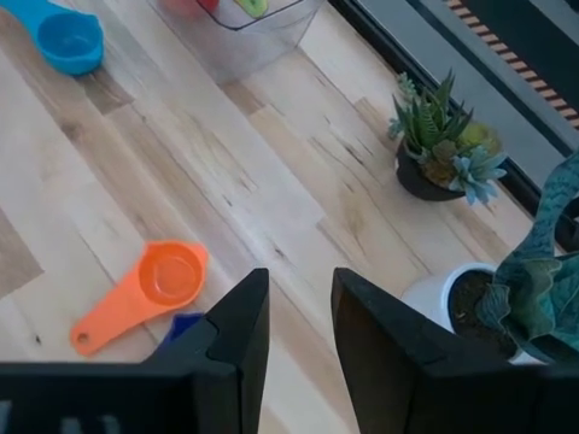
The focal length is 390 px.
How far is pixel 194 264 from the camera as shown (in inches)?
13.90

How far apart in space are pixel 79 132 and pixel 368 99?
347mm

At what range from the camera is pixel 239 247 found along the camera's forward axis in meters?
0.40

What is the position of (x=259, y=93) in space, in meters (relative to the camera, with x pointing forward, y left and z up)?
(0.473, 0.036, 0.149)

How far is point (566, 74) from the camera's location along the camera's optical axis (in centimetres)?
198.2

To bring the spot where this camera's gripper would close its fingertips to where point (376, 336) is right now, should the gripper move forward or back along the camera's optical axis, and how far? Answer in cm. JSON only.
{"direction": "back", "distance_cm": 3.5}

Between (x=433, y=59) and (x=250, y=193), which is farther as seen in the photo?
(x=433, y=59)

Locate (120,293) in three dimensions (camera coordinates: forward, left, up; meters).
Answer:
(0.328, 0.145, -0.066)

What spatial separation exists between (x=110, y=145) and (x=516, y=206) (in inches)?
19.34

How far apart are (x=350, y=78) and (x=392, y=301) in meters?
0.48

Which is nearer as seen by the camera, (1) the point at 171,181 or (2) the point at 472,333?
(2) the point at 472,333

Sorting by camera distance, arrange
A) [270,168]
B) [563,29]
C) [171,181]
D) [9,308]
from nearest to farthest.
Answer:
[9,308], [171,181], [270,168], [563,29]

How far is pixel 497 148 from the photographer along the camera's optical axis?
0.42 m

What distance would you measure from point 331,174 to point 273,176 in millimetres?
69

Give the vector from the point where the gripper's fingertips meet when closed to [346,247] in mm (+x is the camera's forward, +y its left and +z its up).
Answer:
(320, -57, -14)

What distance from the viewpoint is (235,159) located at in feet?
1.42

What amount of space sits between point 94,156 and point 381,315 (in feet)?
1.28

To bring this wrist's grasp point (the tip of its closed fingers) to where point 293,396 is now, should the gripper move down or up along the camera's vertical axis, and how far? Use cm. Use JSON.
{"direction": "down", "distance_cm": 14.6}

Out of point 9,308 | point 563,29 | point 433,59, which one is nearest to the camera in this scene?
point 9,308

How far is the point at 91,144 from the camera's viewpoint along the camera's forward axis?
395 mm

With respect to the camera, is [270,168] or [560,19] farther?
[560,19]

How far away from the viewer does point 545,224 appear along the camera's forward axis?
306 millimetres

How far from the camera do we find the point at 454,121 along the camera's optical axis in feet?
1.29

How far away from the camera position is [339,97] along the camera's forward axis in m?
0.50

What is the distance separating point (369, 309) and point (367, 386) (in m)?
0.02

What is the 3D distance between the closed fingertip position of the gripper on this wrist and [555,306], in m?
0.27

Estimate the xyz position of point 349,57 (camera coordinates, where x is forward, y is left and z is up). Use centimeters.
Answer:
(53.1, -7.9, 21.4)
